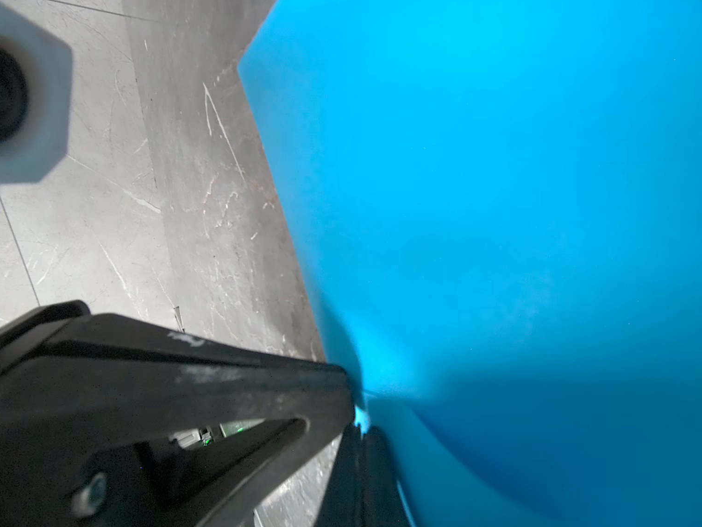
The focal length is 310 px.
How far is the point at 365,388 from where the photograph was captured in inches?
3.70

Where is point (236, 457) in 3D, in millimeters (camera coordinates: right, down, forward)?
(-34, 54, 96)

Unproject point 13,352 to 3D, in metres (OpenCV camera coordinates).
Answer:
(-0.082, 0.020, 0.080)

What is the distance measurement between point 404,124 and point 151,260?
0.632 metres

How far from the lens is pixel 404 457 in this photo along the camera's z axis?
82 mm

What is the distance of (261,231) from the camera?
142 mm

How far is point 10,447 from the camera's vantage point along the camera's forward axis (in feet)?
0.197

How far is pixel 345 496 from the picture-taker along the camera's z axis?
6.7 cm

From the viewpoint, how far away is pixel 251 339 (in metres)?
0.193

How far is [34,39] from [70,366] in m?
0.068

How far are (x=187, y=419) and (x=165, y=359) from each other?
0.060ft

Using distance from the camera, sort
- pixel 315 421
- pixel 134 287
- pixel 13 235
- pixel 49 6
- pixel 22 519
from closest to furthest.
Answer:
pixel 22 519 → pixel 315 421 → pixel 49 6 → pixel 13 235 → pixel 134 287

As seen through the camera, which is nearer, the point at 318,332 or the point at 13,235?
the point at 318,332

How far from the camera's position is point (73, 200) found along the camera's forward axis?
491 mm

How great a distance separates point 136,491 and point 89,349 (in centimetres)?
3.6

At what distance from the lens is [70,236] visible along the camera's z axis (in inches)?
19.78

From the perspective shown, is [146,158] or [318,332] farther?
[146,158]

